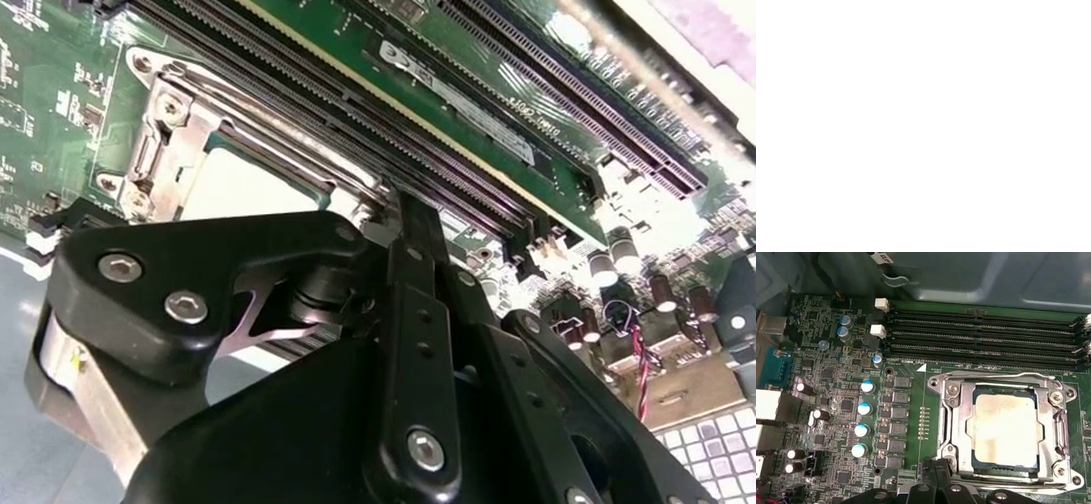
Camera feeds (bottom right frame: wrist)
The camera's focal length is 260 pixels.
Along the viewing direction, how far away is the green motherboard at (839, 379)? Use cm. Approximately 18.1 centimeters
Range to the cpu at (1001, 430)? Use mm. Approximately 167 millimeters
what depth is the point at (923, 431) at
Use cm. Approximately 17.4 centimeters
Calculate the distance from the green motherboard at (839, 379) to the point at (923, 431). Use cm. Approximately 6.8 centimeters
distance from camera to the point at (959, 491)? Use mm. Approximately 110 millimeters
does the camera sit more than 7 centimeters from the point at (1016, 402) Yep
